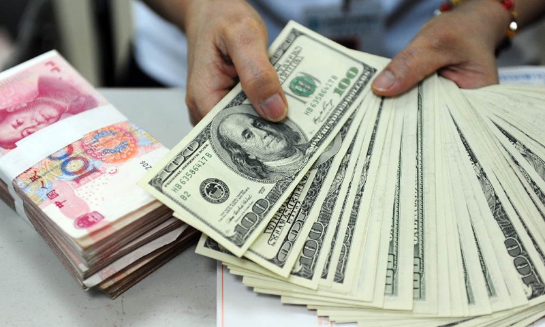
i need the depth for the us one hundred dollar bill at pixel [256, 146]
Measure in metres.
The us one hundred dollar bill at pixel [256, 146] sits about 0.450 metres away.
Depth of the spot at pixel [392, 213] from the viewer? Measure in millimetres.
Approximately 425 millimetres.
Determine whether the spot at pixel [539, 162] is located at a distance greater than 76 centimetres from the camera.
No
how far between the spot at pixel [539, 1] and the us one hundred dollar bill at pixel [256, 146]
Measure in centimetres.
My estimate is 27.1 centimetres.
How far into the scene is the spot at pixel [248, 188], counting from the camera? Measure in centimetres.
Approximately 43.0 centimetres.
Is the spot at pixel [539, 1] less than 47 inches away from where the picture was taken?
Yes
